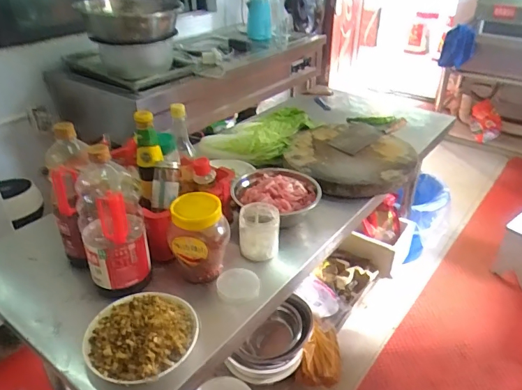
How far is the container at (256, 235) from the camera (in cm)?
95.2
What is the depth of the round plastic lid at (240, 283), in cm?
87.0
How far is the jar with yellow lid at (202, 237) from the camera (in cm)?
86.4
